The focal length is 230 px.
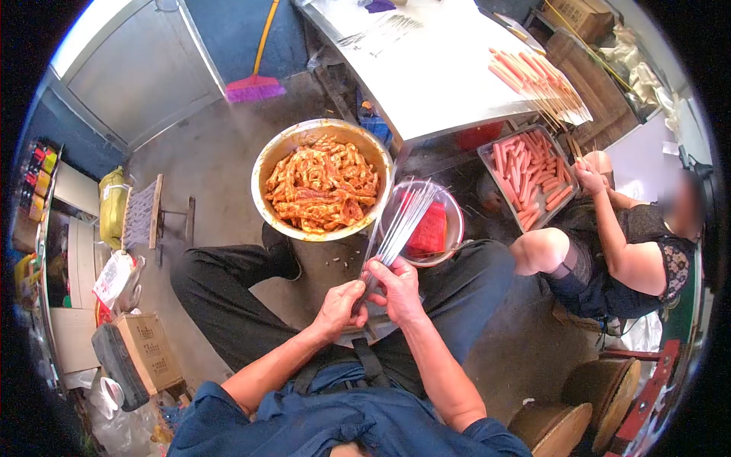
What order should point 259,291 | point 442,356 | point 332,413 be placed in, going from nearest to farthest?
point 332,413
point 442,356
point 259,291

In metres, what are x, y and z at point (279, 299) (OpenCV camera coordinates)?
(-0.296, 0.228, 0.755)

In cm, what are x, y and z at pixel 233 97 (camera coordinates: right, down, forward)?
(-64.1, -67.4, 87.3)

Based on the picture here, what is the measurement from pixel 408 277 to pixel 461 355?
20.5 centimetres

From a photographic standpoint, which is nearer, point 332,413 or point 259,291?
point 332,413

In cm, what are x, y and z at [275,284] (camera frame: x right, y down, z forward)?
(-30.8, 17.2, 76.2)

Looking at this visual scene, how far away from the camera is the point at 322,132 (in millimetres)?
554

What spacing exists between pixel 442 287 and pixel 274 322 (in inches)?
13.39

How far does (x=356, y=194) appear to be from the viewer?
51.4 centimetres

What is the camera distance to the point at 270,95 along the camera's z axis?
895 millimetres

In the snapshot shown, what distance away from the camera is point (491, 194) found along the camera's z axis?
79.2 centimetres

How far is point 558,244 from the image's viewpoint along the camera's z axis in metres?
0.409

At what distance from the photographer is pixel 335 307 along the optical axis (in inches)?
14.29

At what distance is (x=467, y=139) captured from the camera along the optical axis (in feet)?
2.863

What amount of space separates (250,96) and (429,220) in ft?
3.252

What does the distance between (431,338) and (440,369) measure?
0.059 metres

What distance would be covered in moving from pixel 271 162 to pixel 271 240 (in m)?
0.351

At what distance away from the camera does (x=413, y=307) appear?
1.169ft

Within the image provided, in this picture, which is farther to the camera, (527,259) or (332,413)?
(527,259)

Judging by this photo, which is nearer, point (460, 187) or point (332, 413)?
point (332, 413)

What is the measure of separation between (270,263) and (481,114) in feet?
2.080

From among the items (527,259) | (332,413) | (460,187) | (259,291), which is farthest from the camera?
(460,187)

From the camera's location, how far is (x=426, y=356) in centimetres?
34.5
